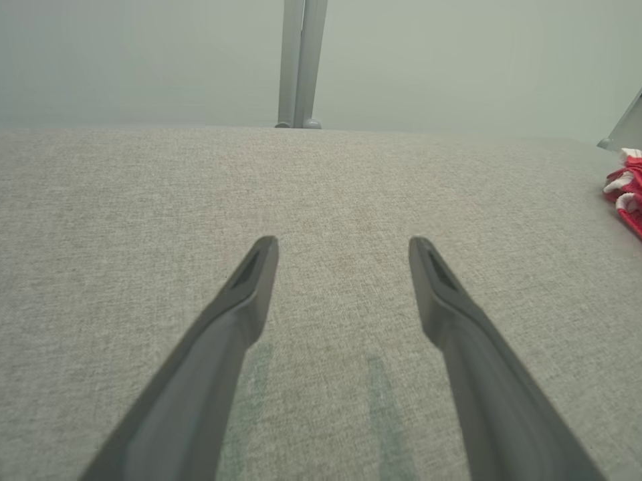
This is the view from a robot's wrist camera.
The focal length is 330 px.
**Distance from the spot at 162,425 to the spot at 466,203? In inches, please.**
Roughly 9.4 in in a straight line.

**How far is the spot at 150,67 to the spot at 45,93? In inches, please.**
It comes to 6.4 in.

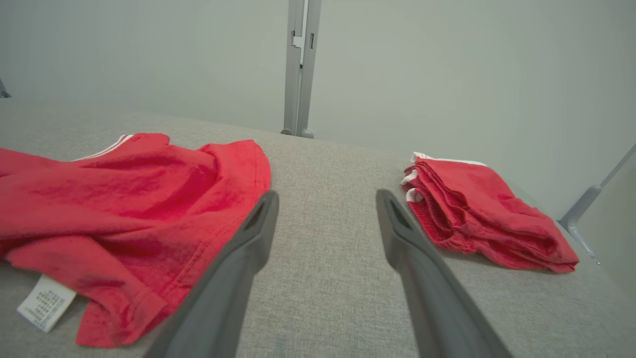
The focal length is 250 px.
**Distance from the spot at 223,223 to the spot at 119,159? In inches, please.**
Roughly 4.5 in in a straight line.

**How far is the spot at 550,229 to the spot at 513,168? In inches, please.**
It comes to 26.4 in.

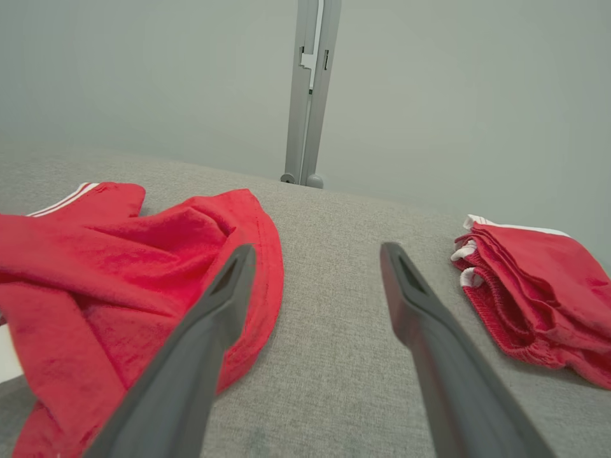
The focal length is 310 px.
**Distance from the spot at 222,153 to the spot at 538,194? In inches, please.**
Roughly 28.4 in in a straight line.

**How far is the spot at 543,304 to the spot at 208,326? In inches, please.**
It comes to 8.6 in.

